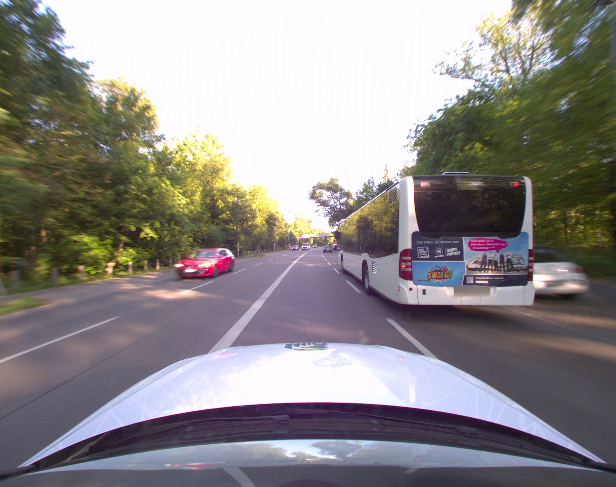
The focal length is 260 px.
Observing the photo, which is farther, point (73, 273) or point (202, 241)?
point (202, 241)

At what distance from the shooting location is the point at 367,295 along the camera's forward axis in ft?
25.8

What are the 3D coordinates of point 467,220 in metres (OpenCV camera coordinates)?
(2.61, -0.37, 4.31)

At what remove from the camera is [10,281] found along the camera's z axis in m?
11.5

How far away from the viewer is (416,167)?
14.5 feet

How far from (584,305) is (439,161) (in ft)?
19.1

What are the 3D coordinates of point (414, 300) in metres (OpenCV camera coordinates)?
(1.78, 0.94, 4.39)

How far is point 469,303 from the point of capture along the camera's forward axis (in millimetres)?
4328

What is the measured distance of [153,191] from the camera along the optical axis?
15914 millimetres

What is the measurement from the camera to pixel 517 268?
4317 mm

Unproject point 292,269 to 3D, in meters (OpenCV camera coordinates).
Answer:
(-0.98, 1.62, 16.70)

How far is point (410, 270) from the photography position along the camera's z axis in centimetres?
449

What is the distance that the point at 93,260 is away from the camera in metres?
14.6

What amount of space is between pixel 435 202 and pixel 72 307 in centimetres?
926

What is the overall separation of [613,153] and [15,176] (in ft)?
59.9

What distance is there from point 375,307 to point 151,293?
7.42 meters

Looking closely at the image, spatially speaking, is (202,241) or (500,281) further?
(202,241)

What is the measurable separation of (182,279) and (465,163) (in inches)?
477

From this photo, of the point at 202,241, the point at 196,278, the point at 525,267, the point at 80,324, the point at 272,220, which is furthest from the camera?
the point at 272,220

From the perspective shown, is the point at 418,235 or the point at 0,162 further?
the point at 0,162

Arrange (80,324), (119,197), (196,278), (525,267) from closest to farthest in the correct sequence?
(525,267)
(80,324)
(196,278)
(119,197)

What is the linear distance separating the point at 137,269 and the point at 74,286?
298 inches

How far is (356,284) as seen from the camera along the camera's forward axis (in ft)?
33.0
